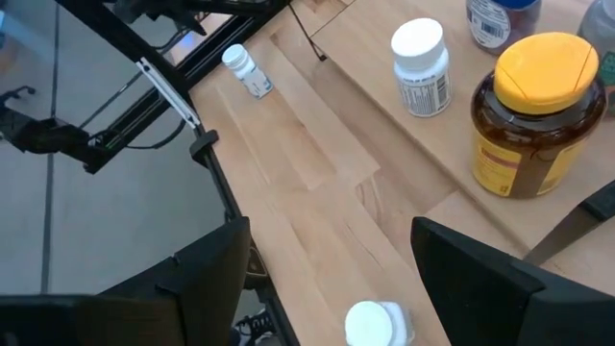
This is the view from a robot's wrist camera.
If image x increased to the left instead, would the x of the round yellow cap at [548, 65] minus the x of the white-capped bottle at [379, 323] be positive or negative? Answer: negative
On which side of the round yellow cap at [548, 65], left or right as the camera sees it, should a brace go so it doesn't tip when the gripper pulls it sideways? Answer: left
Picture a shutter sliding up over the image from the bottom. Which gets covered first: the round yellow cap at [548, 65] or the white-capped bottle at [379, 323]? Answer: the white-capped bottle
